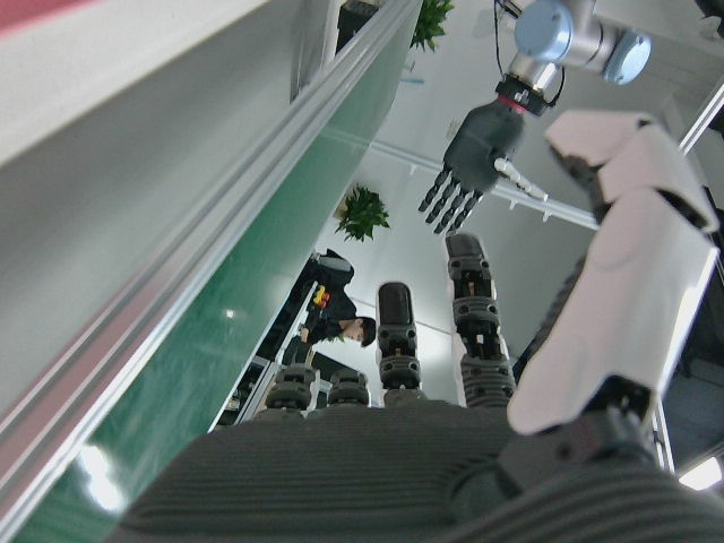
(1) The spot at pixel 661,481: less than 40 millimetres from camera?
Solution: No
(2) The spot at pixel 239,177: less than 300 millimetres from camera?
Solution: No
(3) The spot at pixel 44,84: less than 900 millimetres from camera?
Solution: Yes
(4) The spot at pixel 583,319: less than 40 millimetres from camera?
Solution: No
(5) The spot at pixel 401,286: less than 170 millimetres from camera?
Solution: No
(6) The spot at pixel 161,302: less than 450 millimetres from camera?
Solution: Yes
